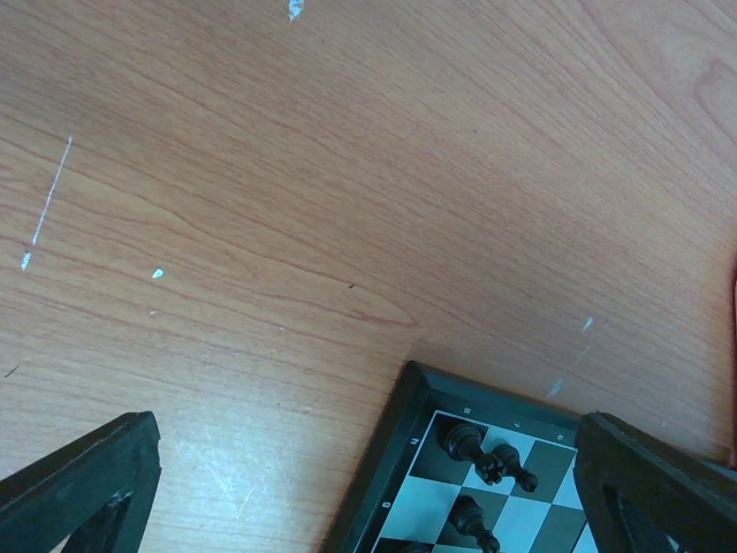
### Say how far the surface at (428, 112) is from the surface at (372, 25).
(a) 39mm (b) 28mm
(a) 39mm

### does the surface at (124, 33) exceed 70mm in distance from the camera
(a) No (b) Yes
(b) Yes

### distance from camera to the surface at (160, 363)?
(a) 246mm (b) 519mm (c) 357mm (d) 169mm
(d) 169mm

